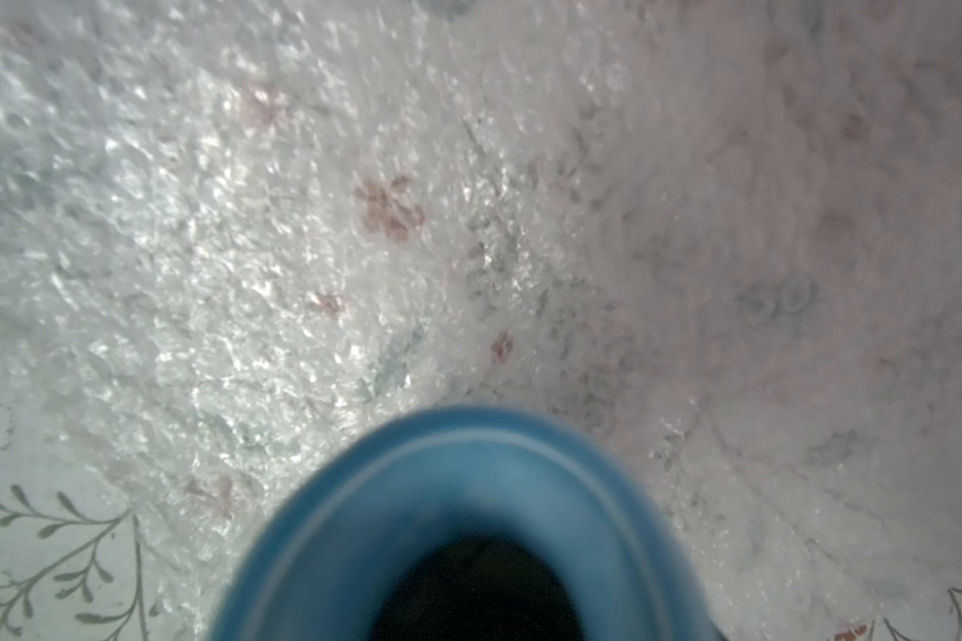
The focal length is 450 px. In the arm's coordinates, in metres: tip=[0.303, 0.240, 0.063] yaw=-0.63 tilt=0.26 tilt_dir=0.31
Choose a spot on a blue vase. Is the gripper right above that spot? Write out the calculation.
Blue vase: at (410, 536)
Where the gripper would land: (475, 449)
Offset right in the picture ≈ -0.020 m
Offset up in the picture ≈ 0.003 m
Picture right, in the arm's axes = (cos(yaw), sin(yaw)) = (cos(-0.63), sin(-0.63)) = (0.808, -0.589)
Picture up, in the arm's axes = (-sin(yaw), cos(yaw)) = (0.589, 0.808)
Move = offset right * picture right + offset up * picture up = -0.020 * (0.808, -0.589) + 0.003 * (0.589, 0.808) = (-0.014, 0.014) m
New position = tip + move = (0.303, 0.240) + (-0.014, 0.014) = (0.289, 0.254) m
Distance to move = sqrt((-0.014)^2 + 0.014^2) = 0.01980 m
Lined up (within 0.02 m)? 0.01980 < 0.02, so yes
